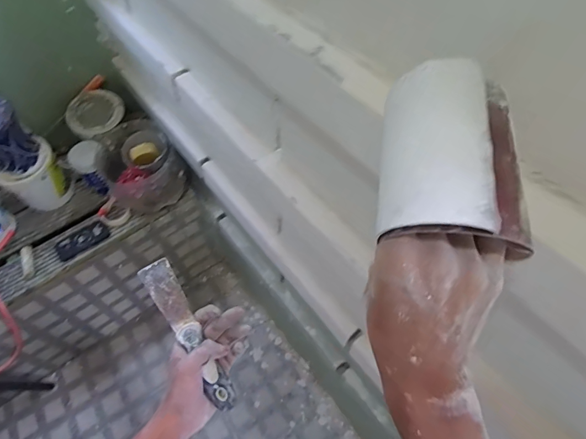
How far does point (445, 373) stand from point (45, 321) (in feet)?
4.563

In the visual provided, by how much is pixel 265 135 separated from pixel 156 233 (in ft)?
2.620

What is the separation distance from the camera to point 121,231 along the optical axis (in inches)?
48.73

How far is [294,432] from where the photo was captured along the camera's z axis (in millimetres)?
1405

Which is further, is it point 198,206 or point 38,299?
point 198,206

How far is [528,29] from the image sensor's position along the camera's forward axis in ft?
0.900

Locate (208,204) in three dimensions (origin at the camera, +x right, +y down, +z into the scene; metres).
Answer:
(-0.290, -0.050, 1.305)

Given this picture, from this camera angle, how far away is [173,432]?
428 mm

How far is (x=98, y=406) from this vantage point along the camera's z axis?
142.0 cm

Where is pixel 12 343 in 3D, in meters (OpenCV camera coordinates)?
(-0.899, 0.399, 1.206)

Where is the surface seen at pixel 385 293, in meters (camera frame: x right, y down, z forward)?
(0.053, 0.043, 0.224)

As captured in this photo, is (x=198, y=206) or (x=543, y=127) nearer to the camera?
(x=543, y=127)

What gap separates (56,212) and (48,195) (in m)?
0.075

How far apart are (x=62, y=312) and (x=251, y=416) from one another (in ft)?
2.505

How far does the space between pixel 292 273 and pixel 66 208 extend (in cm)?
86.6

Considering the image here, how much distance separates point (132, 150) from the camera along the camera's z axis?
46.95 inches

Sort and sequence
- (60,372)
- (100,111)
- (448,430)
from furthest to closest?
(60,372) → (100,111) → (448,430)

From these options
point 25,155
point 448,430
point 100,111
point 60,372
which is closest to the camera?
point 448,430

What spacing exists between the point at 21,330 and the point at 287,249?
0.929 meters

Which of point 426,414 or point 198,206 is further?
point 198,206

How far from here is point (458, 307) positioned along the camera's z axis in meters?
0.215

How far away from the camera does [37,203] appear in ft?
4.050

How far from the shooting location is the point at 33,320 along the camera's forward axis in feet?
3.973
